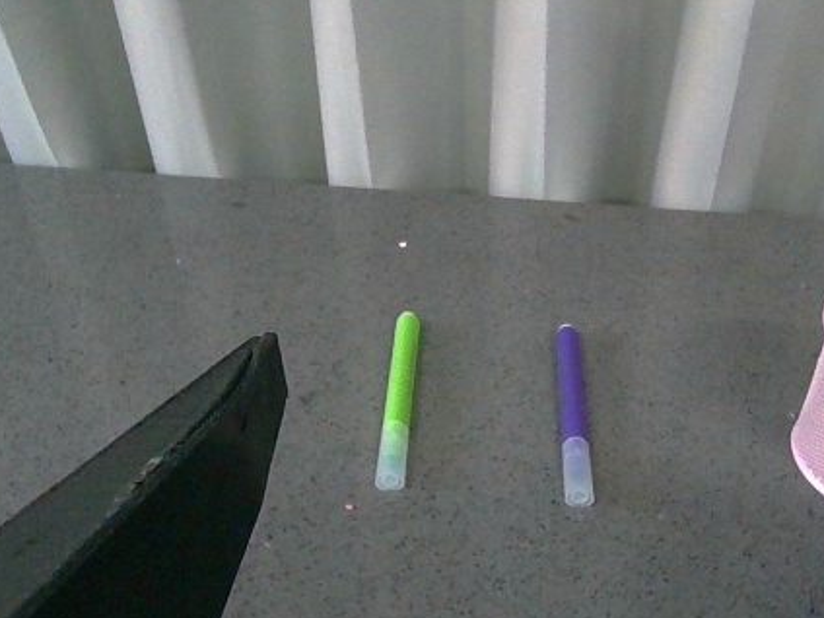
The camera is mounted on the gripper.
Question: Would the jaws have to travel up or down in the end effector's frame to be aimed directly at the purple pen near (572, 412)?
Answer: Down.

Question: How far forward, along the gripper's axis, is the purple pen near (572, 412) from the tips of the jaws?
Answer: 25.4 cm forward.

